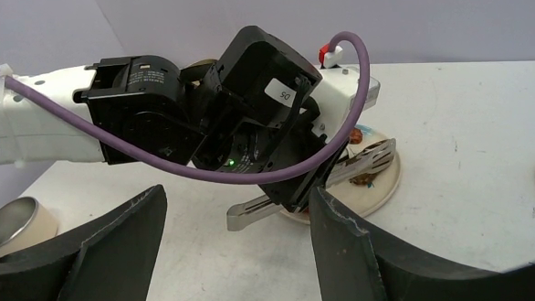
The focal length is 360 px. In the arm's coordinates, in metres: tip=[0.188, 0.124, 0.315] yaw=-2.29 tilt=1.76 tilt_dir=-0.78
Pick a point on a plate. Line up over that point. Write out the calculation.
Plate: pixel (363, 200)
Spot straight below the gripper: below the image
Error right in the image ≈ 0.073 m
Error up in the image ≈ 0.235 m
Image right, in the arm's axes = (cos(yaw), sin(yaw)) = (cos(-2.29), sin(-2.29)) = (-0.659, -0.752)
Image up, in the arm's axes = (-sin(yaw), cos(yaw)) = (0.752, -0.659)
Move = error right × image right + error up × image up = 0.073 × (-0.659, -0.752) + 0.235 × (0.752, -0.659) = (0.129, -0.210) m
Goal = tip + move = (0.188, 0.124) + (0.129, -0.210) = (0.317, -0.086) m
Length of the move = √(0.129² + (-0.210)²) = 0.246 m
Lined up already (within 0.02 m)? 0.246 ≥ 0.02, so no
